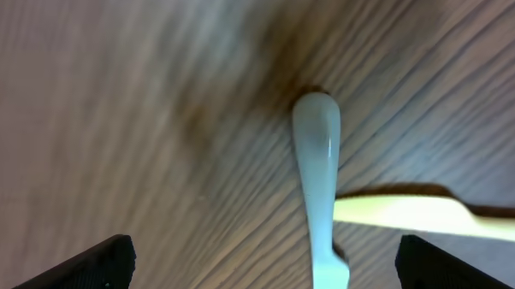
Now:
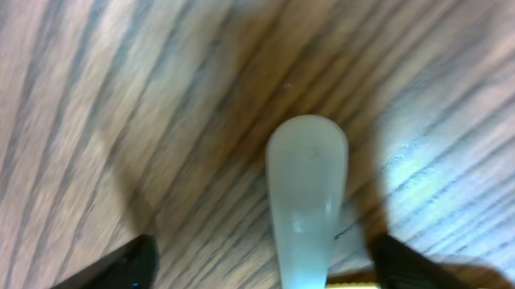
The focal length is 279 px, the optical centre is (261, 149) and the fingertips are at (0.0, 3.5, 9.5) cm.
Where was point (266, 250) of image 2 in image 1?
[292, 181]
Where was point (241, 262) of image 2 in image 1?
[274, 193]
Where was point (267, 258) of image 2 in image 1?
[293, 187]
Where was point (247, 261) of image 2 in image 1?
[278, 191]
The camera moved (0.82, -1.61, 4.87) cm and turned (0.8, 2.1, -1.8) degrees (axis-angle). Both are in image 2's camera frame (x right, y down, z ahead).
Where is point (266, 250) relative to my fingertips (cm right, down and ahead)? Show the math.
In image 1: (292, 181)
Lens distortion: small
Without the rotation = (292, 181) rotated by (-0.8, -2.1, 1.8) degrees = (281, 186)
Disparity in y = 186 − 250 = -64 px
Pixels from centre = 186 − 149 = 37 px
Depth = (focal length × move down − pixels from centre × move ahead) ÷ disparity = (279 × (-1.61) − 37 × 4.87) ÷ (-64) = (-449.19 − 180.19) ÷ (-64) = -629.38 ÷ (-64) = 9.8 cm
Right of the camera = (x − centre x) × depth ÷ focal length = (266 − 261) × 9.8 ÷ 279 = 0.2 cm
Down from the camera = (y − centre y) × depth ÷ focal length = (250 − 149) × 9.8 ÷ 279 = 3.5 cm
Offset = (right, down, depth) − fingertips = (0.2, 3.5, 9.8) − (0.0, 3.5, 9.5) = (0.2, 0.0, 0.3) cm
Between the fingers? yes
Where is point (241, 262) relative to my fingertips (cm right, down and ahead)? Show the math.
In image 1: (274, 193)
Lens distortion: small
Without the rotation = (274, 193) rotated by (-0.8, -2.1, 1.8) degrees = (262, 197)
Disparity in y = 197 − 262 = -65 px
Pixels from centre = 197 − 149 = 48 px
Depth = (focal length × move down − pixels from centre × move ahead) ÷ disparity = (279 × (-1.61) − 48 × 4.87) ÷ (-65) = (-449.19 − 233.76) ÷ (-65) = -682.95 ÷ (-65) = 10.5 cm
Right of the camera = (x − centre x) × depth ÷ focal length = (241 − 261) × 10.5 ÷ 279 = -0.8 cm
Down from the camera = (y − centre y) × depth ÷ focal length = (262 − 149) × 10.5 ÷ 279 = 4.3 cm
Offset = (right, down, depth) − fingertips = (-0.8, 4.3, 10.5) − (0.0, 3.5, 9.5) = (-0.8, 0.8, 1.0) cm
Between the fingers? maybe
